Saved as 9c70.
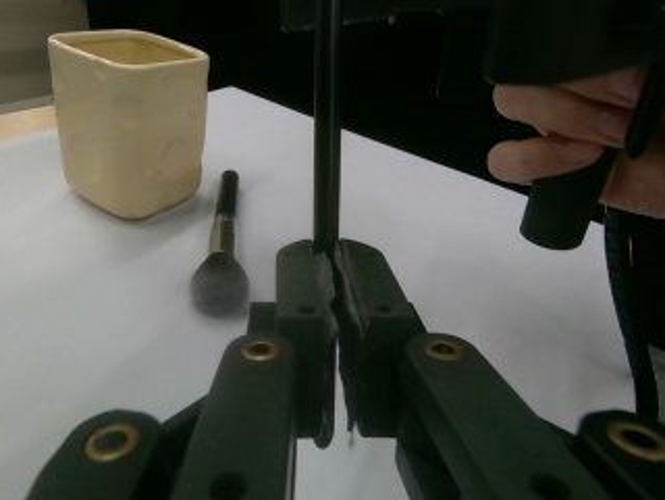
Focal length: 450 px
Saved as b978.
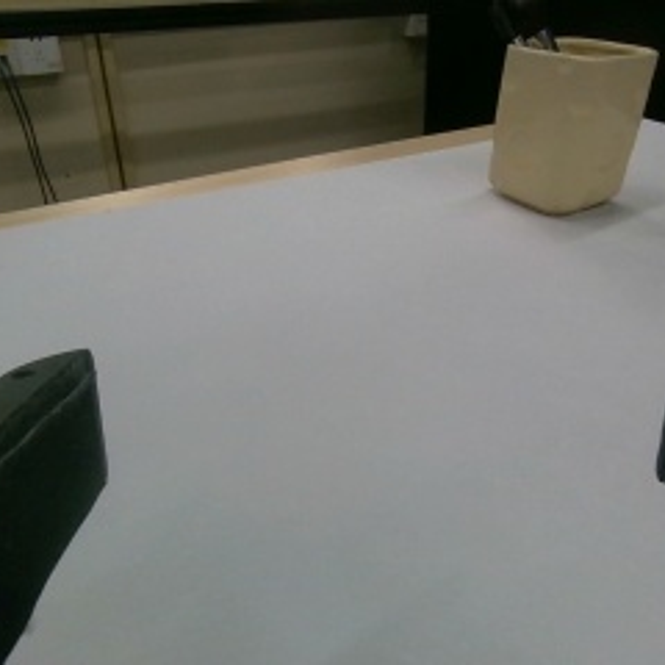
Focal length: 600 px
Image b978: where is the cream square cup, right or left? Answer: Right.
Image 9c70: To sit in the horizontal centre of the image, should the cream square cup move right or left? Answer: Right.
